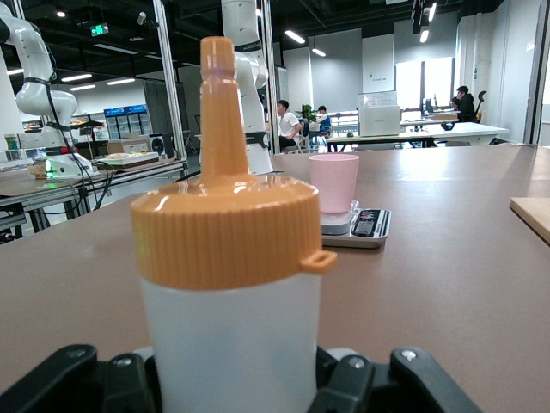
Query: In a depth map from this camera where larger values mean farther, would the translucent whitish plastic squeeze bottle located at x=232, y=257 have a larger value than the pink cup?
Result: no
Query: If the frame were rotated by one half-turn, where would the pink cup sit relative to the translucent whitish plastic squeeze bottle located at x=232, y=257, left or right?
Result: left
Query: Suppose a hand passes sideways just in front of the lens, blocking the ribbed orange nozzle cap located at x=229, y=228 earlier than the pink cup. From which side, left or right, did it enter?
Result: left
Query: With a depth crop keeping only points farther than some threshold, which of the pink cup or the ribbed orange nozzle cap located at x=229, y=228 could be kept while the other is removed?
Result: the pink cup
Query: If you index the photo as a matrix with rows counted from the top, does the translucent whitish plastic squeeze bottle located at x=232, y=257 sit in an earlier row than the pink cup?
Result: no
